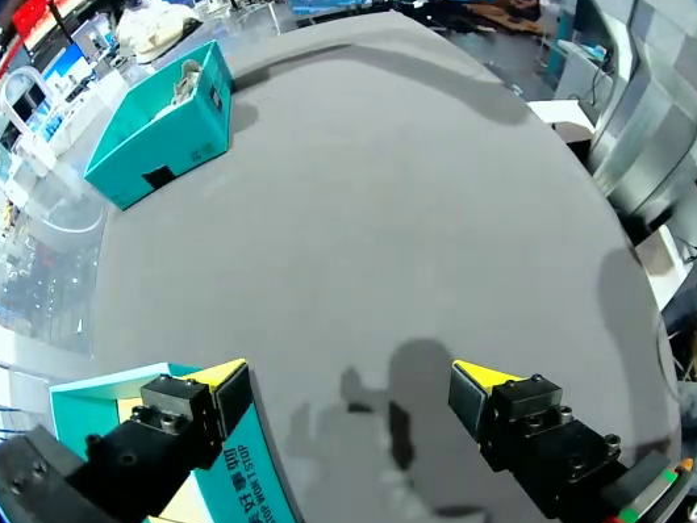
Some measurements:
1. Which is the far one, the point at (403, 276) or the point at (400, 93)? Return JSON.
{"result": "point at (400, 93)"}
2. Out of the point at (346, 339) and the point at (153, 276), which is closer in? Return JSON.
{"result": "point at (346, 339)"}
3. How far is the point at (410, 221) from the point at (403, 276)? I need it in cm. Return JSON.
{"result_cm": 7.7}
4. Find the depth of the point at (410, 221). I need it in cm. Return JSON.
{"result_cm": 35.2}
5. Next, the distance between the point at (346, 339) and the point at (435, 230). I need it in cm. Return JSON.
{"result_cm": 17.5}
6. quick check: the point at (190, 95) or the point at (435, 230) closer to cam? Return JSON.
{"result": "point at (435, 230)"}
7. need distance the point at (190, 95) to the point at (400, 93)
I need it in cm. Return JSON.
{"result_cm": 42.8}
